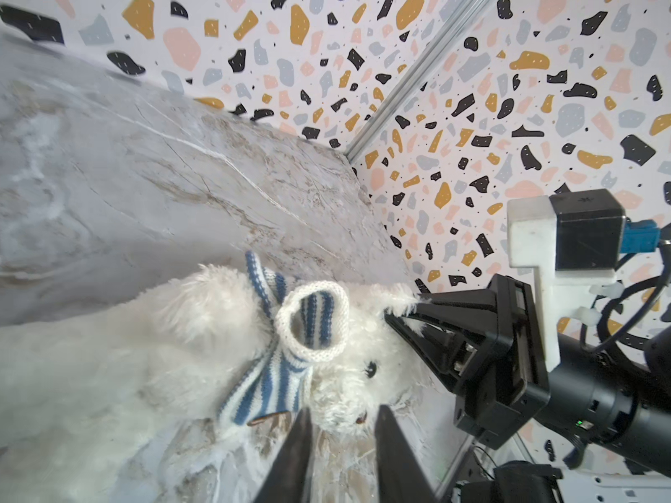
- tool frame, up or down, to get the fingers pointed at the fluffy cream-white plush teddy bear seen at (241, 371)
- In gripper coordinates, pointing straight at the fluffy cream-white plush teddy bear seen at (241, 371) requires the gripper to move down.
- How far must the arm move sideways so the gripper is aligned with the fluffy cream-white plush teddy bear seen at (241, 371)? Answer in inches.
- Close to 2.6 inches to the left.
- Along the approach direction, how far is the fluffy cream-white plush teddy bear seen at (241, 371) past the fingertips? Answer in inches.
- The fluffy cream-white plush teddy bear seen at (241, 371) is 3.0 inches ahead.
